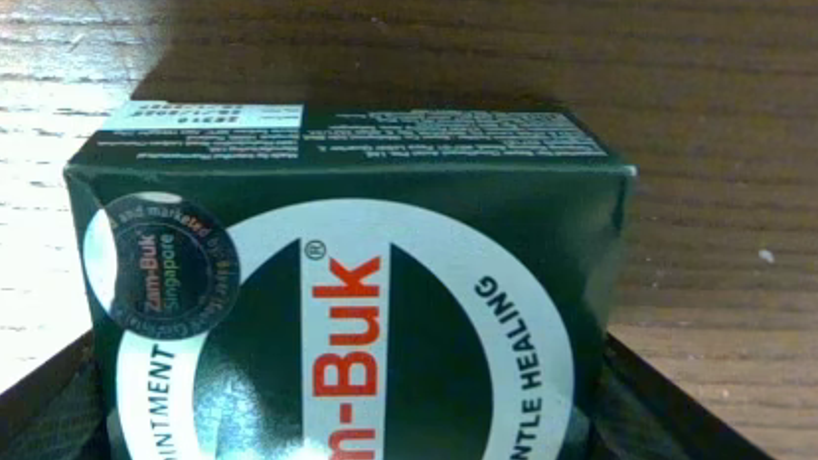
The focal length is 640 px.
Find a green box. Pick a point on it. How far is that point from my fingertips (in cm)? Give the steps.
Where the fingertips would meet: at (348, 372), depth ≈ 9.5 cm
Green box: at (352, 259), depth ≈ 7.0 cm
Ahead = object depth − fingertip depth = 7.0 − 9.5 = -2.5 cm
Right of the fingertips ≈ 0.1 cm
Down from the fingertips ≈ -2.2 cm
Total distance = √(ahead² + right² + down²) = √((-2.5)² + 0.1² + (-2.2)²) = 3.3 cm
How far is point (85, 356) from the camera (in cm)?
7.7
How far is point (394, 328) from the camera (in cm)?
7.2
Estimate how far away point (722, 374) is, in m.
0.109
